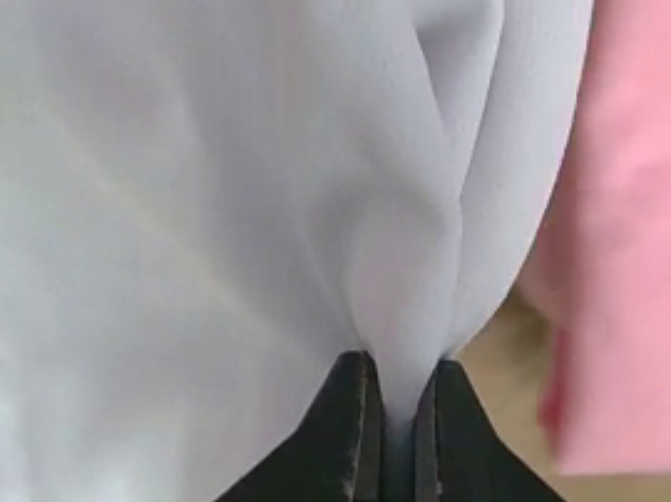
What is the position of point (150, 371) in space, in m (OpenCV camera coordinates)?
(-0.037, 0.024, 0.199)

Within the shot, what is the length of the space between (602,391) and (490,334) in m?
0.057

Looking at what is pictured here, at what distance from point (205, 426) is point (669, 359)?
0.129 metres

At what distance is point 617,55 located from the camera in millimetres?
217

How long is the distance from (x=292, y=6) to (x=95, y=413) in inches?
4.23

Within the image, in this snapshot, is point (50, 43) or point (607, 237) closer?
point (50, 43)

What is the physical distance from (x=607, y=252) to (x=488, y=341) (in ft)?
0.259

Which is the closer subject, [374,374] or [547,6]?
[374,374]

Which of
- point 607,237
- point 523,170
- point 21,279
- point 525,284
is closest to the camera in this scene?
point 523,170

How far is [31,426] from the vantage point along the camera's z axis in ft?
0.728

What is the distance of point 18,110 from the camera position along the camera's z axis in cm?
18.9

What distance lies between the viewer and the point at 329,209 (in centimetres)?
14.5

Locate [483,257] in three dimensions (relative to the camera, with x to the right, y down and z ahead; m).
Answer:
(0.023, 0.001, 0.147)

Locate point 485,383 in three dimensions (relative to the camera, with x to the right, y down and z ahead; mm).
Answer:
(50, 44, 317)

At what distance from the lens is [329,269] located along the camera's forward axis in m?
0.148

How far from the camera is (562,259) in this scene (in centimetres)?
25.4

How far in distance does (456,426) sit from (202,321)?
0.088 metres

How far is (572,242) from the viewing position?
247 mm

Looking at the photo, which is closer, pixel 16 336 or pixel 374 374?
pixel 374 374

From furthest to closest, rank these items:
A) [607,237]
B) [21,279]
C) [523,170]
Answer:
[607,237] → [21,279] → [523,170]

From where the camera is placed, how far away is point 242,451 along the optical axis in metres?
0.187

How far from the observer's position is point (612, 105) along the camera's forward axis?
0.728 ft

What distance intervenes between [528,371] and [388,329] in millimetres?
202
